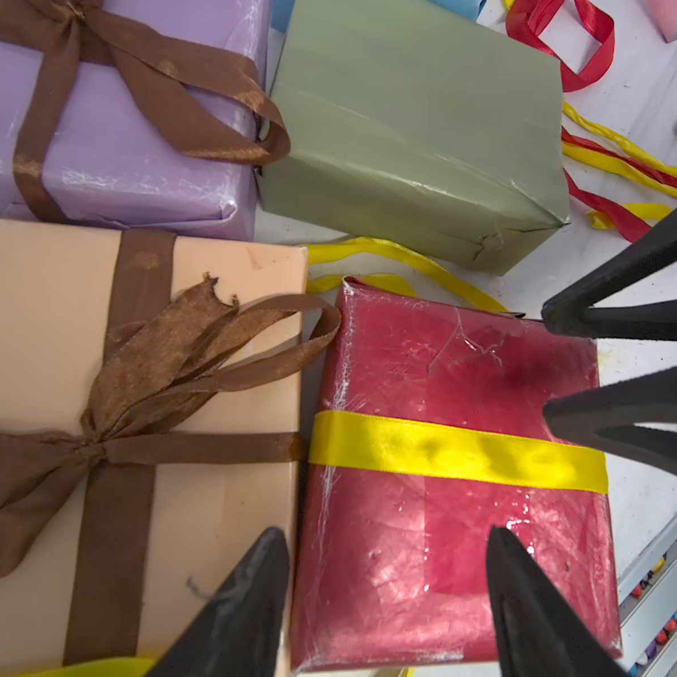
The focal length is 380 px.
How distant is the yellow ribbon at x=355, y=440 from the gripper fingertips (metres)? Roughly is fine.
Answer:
roughly 0.06m
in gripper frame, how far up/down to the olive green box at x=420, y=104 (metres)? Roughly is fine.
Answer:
Move 0.10m up.
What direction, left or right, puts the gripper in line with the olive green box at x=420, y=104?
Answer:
It's right for the olive green box at x=420, y=104.
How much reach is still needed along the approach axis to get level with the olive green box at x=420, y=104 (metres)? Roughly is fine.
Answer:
0.18m or so.
